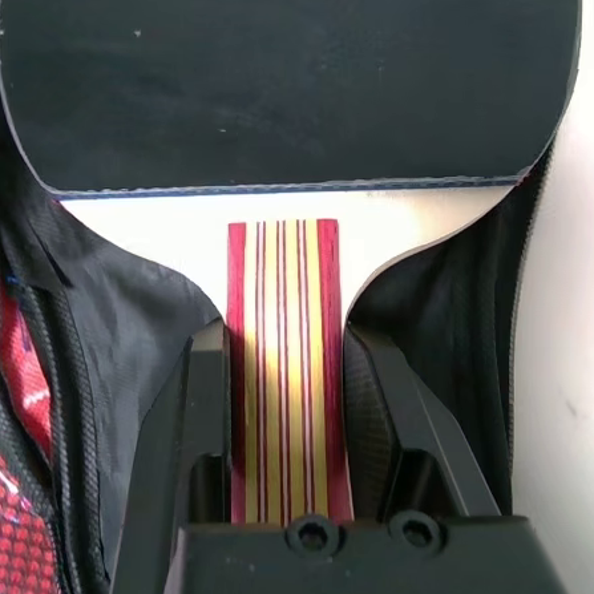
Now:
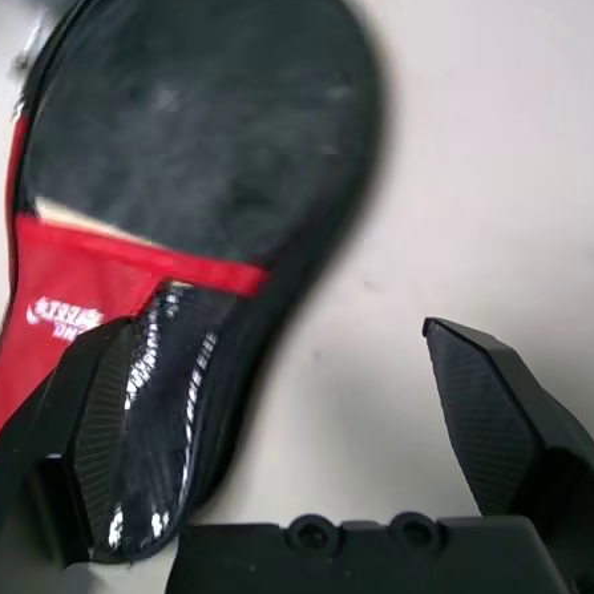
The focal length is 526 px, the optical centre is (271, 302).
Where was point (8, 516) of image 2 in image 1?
on the gripper
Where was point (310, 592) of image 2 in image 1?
on the gripper
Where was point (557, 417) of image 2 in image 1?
on the gripper
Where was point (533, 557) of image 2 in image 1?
on the gripper
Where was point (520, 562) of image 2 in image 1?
on the gripper
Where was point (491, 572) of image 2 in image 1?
on the gripper
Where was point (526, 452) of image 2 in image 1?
on the gripper
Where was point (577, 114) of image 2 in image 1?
out of view
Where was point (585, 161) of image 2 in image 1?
out of view
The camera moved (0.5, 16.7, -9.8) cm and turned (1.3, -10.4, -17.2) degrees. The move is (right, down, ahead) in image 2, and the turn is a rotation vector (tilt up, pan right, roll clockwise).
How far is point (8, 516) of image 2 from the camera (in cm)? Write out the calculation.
In image 1: it moves with the camera, so can't triangulate
Depth ≈ 6.9 cm
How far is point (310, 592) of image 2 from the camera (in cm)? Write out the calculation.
In image 1: it moves with the camera, so can't triangulate
Depth ≈ 5.8 cm
